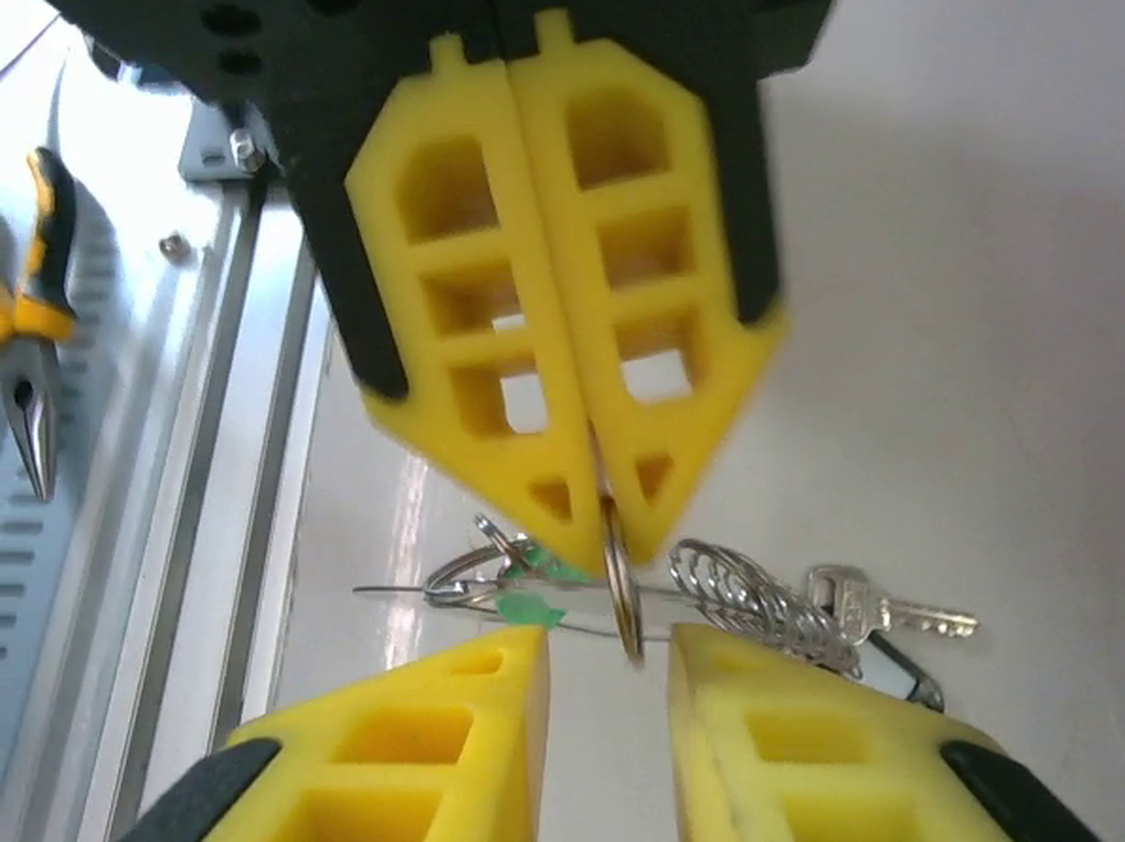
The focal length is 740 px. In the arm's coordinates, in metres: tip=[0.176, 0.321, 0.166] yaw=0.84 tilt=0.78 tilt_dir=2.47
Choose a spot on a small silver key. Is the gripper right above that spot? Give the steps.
Small silver key: at (864, 609)
Going straight down, the gripper lands at: (609, 662)
Error right in the image ≈ 0.074 m
Error up in the image ≈ 0.012 m
Image right, in the arm's axes = (cos(yaw), sin(yaw)) = (cos(0.84), sin(0.84)) = (0.667, 0.745)
Image up, in the arm's axes = (-sin(yaw), cos(yaw)) = (-0.745, 0.667)
Move = error right × image right + error up × image up = 0.074 × (0.667, 0.745) + 0.012 × (-0.745, 0.667) = (0.040, 0.063) m
Goal = tip + move = (0.176, 0.321) + (0.040, 0.063) = (0.216, 0.384) m
Distance to move = √(0.040² + 0.063²) = 0.075 m
Lined up (within 0.02 m)? 0.075 ≥ 0.02, so no
